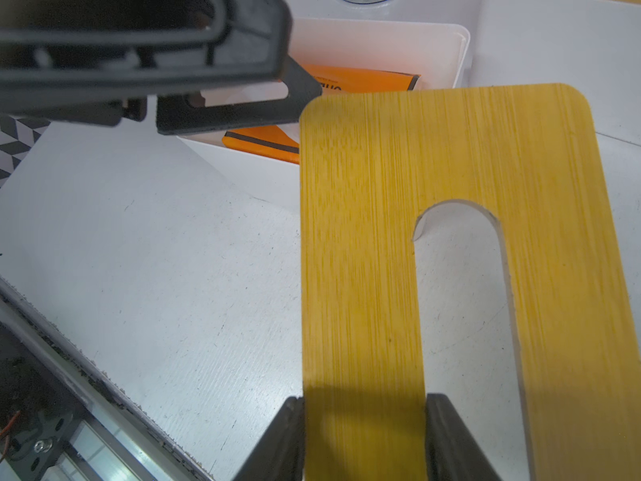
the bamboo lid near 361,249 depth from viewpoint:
0.099 m
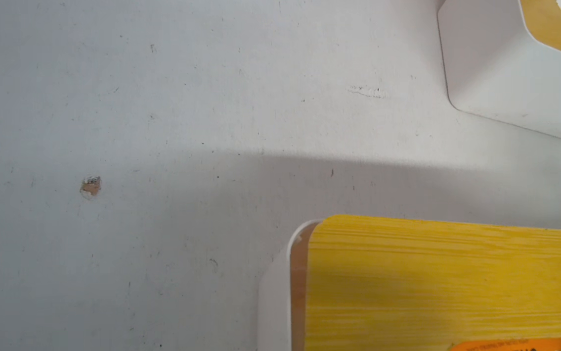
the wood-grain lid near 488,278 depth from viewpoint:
0.125 m
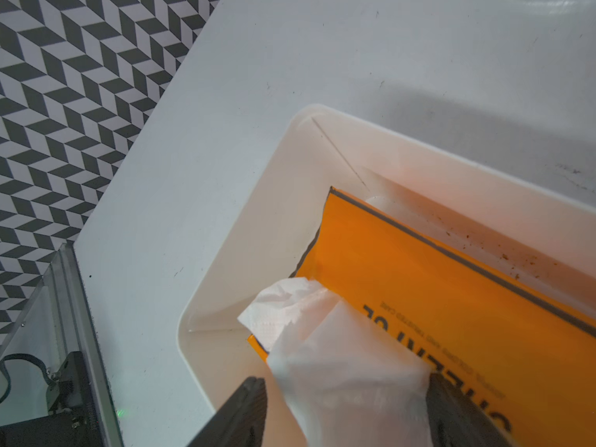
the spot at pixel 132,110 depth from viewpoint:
0.465 m
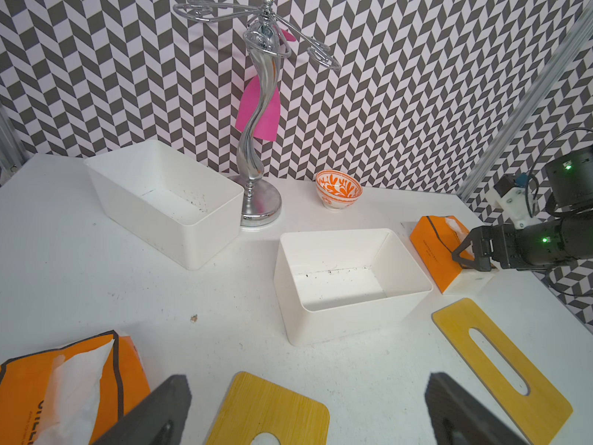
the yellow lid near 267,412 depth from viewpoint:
0.282 m
